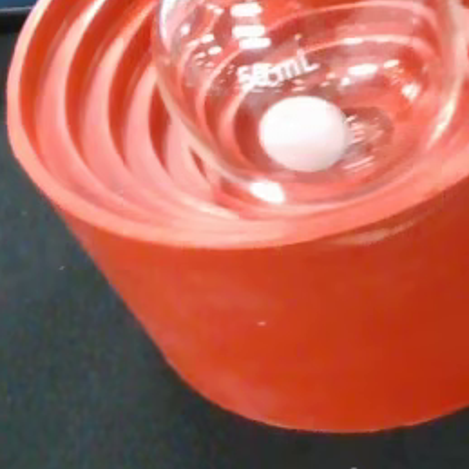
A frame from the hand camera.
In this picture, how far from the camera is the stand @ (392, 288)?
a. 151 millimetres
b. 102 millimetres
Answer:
a.
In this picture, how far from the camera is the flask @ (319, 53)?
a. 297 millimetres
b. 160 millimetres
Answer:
b.
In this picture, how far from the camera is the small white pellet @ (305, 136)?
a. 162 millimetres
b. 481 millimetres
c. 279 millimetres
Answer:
a.
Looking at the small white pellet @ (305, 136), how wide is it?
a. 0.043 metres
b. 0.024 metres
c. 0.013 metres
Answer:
c.
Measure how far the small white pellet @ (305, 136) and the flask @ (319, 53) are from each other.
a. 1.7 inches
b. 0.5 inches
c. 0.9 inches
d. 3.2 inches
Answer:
b.
